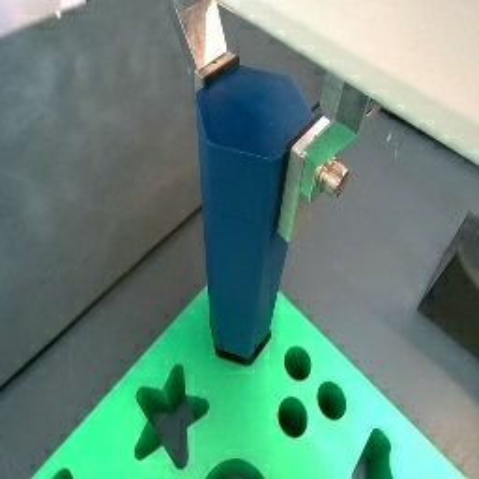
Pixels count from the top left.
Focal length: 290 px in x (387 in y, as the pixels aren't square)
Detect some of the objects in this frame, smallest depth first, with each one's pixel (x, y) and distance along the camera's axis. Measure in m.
green board with holes: [302, 410], 0.220 m
black block: [451, 298], 0.271 m

